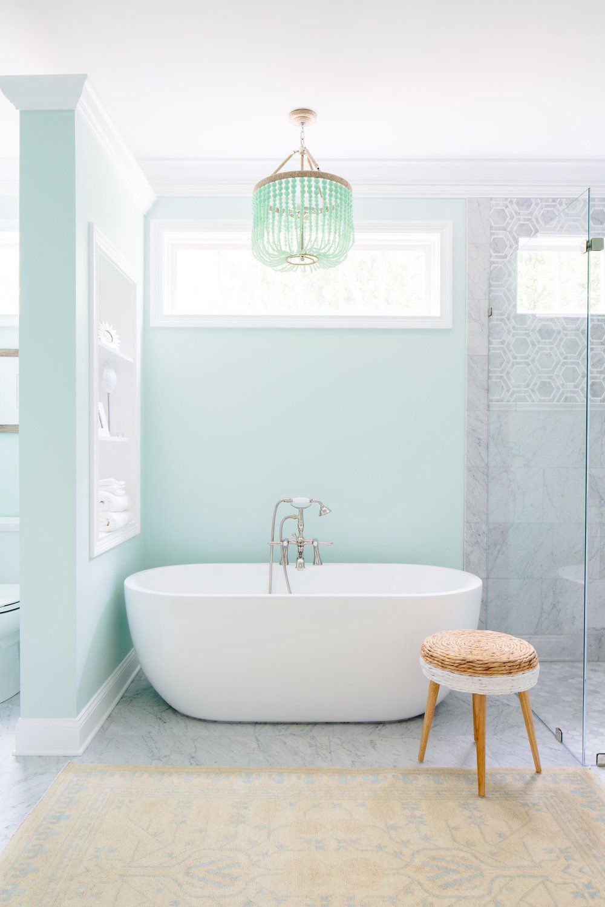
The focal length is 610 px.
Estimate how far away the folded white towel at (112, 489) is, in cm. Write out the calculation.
Opposite edges: (98, 488), (125, 488)
Real size ~ 13.3 cm
Apparent size = 125 - 98 = 27 px
Depth = focal length * real size / apparent size = 610 * 13.3 / 27 = 300.5 cm
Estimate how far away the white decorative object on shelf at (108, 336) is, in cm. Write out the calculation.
Opposite edges: (108, 322), (108, 347)
Real size ~ 11.3 cm
Apparent size = 347 - 322 = 25 px
Depth = focal length * real size / apparent size = 610 * 11.3 / 25 = 275.7 cm
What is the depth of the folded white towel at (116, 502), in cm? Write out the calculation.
Opposite edges: (97, 500), (130, 503)
Real size ~ 15.1 cm
Apparent size = sqrt((130 - 97)**2 + (503 - 500)**2) = 33 px
Depth = focal length * real size / apparent size = 610 * 15.1 / 33 = 279.1 cm
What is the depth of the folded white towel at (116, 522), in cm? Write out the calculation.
Opposite edges: (98, 522), (129, 521)
Real size ~ 14.6 cm
Apparent size = sqrt((129 - 98)**2 + (522 - 521)**2) = 31 px
Depth = focal length * real size / apparent size = 610 * 14.6 / 31 = 287.3 cm
